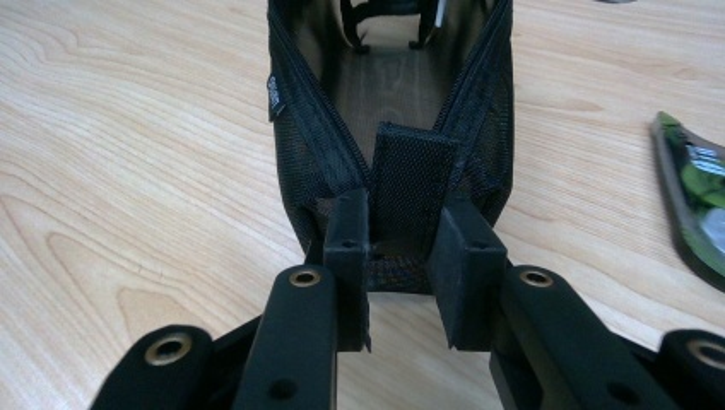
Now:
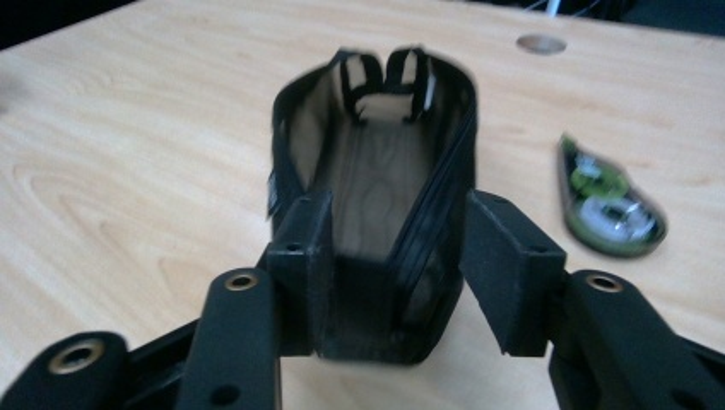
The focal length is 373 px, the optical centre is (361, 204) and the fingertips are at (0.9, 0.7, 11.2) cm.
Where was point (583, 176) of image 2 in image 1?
[702, 177]
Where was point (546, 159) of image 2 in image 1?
[636, 146]
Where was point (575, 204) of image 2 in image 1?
[693, 214]
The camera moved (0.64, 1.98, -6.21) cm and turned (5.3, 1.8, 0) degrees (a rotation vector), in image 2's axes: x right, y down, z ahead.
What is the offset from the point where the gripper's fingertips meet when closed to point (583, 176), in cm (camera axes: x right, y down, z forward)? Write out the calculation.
Match in image 1: (702, 177)
Lens distortion: small
Without the rotation = (702, 177) rotated by (-5.3, -1.8, 0) degrees = (680, 212)
Shift in x = 680 - 583 = 97 px
Pixels from centre = 680 - 361 = 319 px
Depth = (focal length · move right - pixels from centre · move ahead) / shift = (373 · 0.64 - 319 · (-6.21)) / 97 = (238.72 - (-1980.99)) / 97 = 2219.71 / 97 = 22.9 cm
Right of the camera = (x - centre x) · depth / focal length = (583 - 361) · 22.9 / 373 = 13.6 cm
Down from the camera = (y - centre y) · depth / focal length = (176 - 204) · 22.9 / 373 = -1.7 cm
From the fingertips = (right, down, depth) - fingertips = (13.6, -1.7, 22.9) - (0.9, 0.7, 11.2) = (12.7, -2.4, 11.7) cm
Would closing now pinch that exact spot? no
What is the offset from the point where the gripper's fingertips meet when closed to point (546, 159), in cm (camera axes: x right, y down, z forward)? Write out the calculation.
Match in image 1: (636, 146)
Lens distortion: small
Without the rotation = (636, 146) rotated by (-5.3, -1.8, 0) degrees = (616, 182)
Shift in x = 616 - 546 = 70 px
Pixels from centre = 616 - 361 = 255 px
Depth = (focal length · move right - pixels from centre · move ahead) / shift = (373 · 0.64 - 255 · (-6.21)) / 70 = (238.72 - (-1583.55)) / 70 = 1822.27 / 70 = 26.0 cm
Right of the camera = (x - centre x) · depth / focal length = (546 - 361) · 26.0 / 373 = 12.9 cm
Down from the camera = (y - centre y) · depth / focal length = (159 - 204) · 26.0 / 373 = -3.1 cm
From the fingertips = (right, down, depth) - fingertips = (12.9, -3.1, 26.0) - (0.9, 0.7, 11.2) = (12.0, -3.8, 14.8) cm
Would closing now pinch that exact spot? no
